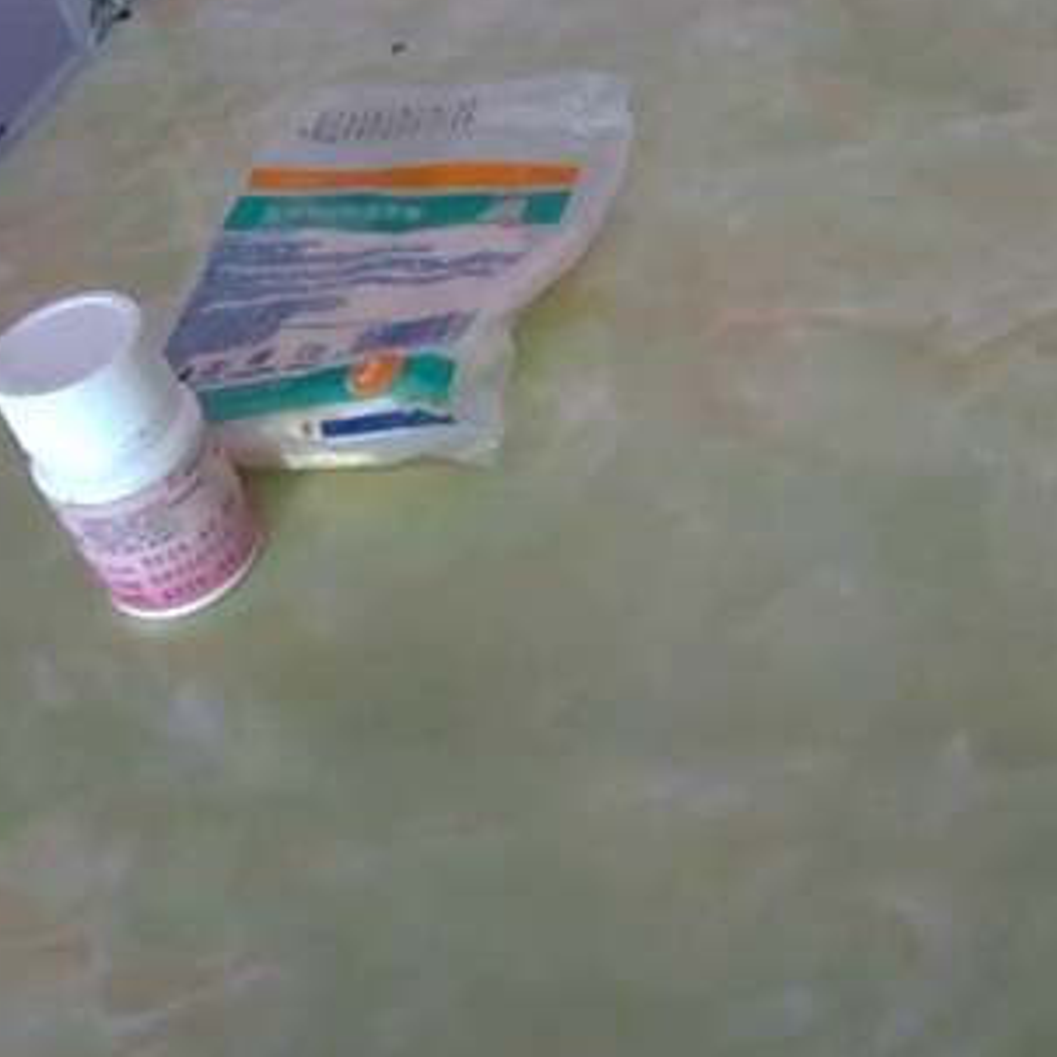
If the column index for the plastic packet at pixel (400, 222) were accidentally copied from the small white bottle at pixel (127, 467), would it be too large or too small, with columns numbered left to right?
Answer:
too small
After swapping the positions of the small white bottle at pixel (127, 467) and the plastic packet at pixel (400, 222) in an editor, which side of the plastic packet at pixel (400, 222) is the small white bottle at pixel (127, 467) on, left or right?
Answer:
right
